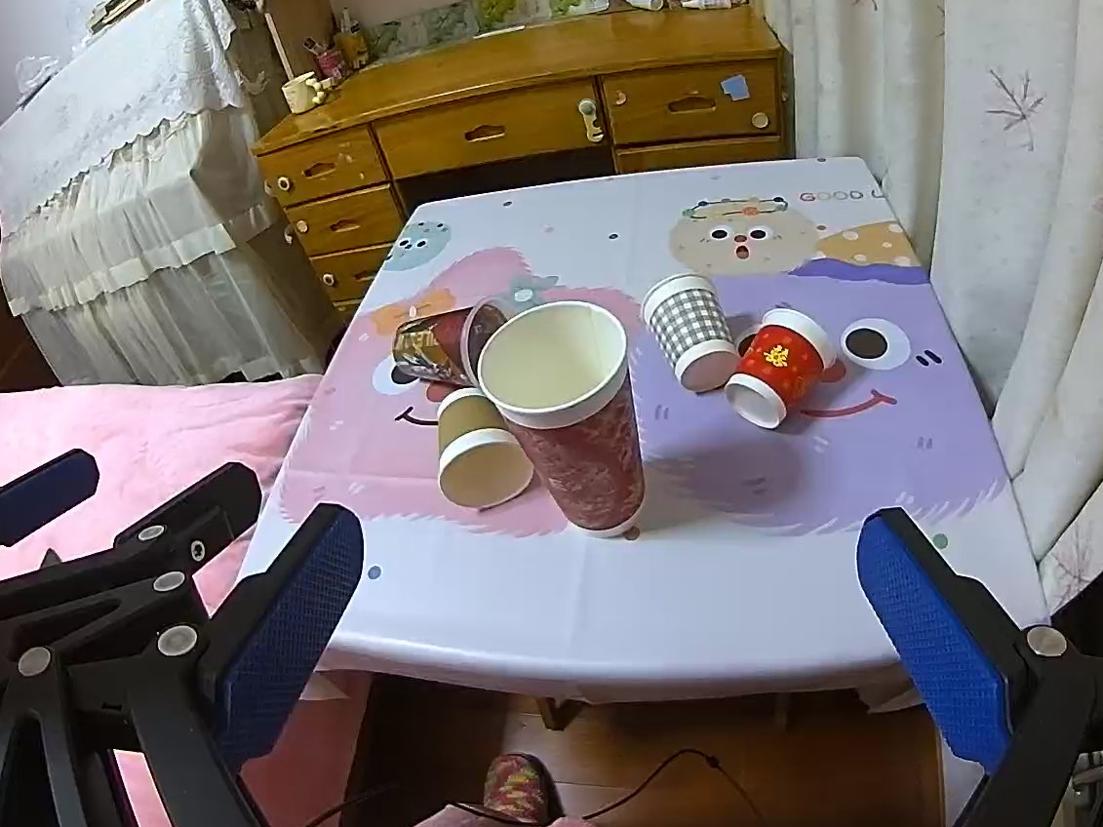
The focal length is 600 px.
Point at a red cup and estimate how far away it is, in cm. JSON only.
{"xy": [788, 353], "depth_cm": 53.8}
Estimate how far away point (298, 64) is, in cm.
152.4
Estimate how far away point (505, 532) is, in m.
0.529
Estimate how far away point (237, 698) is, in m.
0.063
